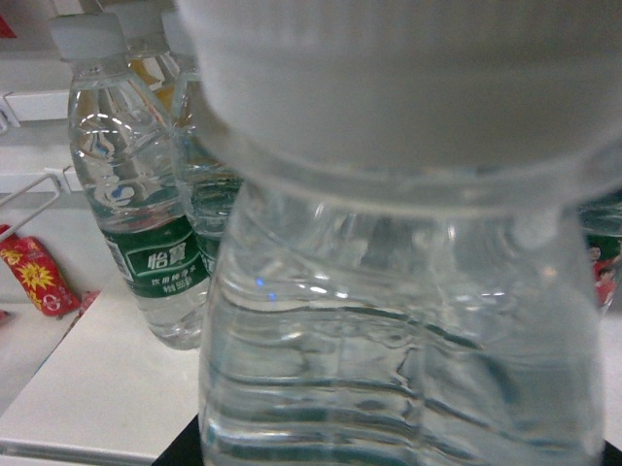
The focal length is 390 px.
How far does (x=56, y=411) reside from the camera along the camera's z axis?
27.1 cm

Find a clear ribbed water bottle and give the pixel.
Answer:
(398, 321)

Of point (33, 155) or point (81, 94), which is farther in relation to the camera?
point (33, 155)

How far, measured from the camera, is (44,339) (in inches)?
25.30

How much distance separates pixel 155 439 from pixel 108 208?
0.149 metres

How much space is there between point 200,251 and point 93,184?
7.0 centimetres

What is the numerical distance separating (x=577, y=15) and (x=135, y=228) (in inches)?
10.91

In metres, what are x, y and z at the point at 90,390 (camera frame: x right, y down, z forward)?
(-0.166, 0.106, 0.281)

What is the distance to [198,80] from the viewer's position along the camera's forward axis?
0.185 metres

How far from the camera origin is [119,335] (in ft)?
1.055

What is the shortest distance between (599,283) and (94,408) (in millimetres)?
325

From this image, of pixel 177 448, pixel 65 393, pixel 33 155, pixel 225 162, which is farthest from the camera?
pixel 33 155

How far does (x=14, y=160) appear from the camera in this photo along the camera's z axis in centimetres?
51.1

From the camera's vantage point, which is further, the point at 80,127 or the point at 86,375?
the point at 86,375

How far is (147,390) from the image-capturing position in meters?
0.276

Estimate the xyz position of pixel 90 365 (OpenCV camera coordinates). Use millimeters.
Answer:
(-177, 93, 299)

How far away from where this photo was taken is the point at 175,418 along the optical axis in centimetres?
25.7

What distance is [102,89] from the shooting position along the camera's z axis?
0.199 meters
